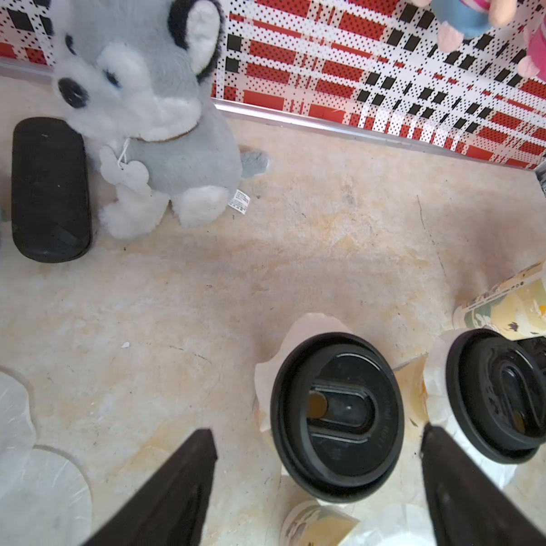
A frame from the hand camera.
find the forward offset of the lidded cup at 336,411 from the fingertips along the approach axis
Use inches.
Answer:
Approx. 2.5in
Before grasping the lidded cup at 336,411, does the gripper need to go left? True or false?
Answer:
False
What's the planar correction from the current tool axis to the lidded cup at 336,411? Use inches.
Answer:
0.5in right / 2.4in down
